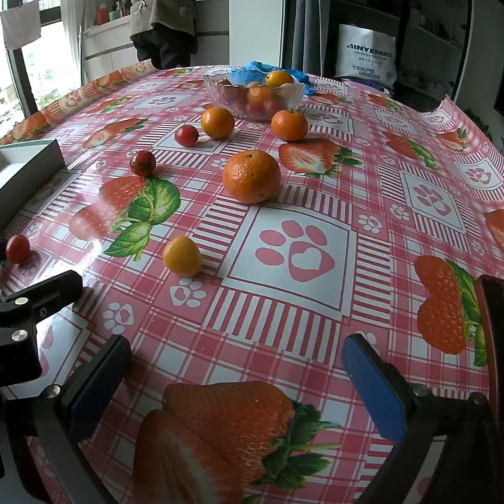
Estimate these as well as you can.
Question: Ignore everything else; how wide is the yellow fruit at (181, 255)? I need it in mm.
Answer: 22 mm

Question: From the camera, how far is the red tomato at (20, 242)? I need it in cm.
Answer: 13.9 cm

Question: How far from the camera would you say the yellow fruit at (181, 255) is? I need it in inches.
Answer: 5.0 in

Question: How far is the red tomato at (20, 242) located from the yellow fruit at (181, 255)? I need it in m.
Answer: 0.137 m

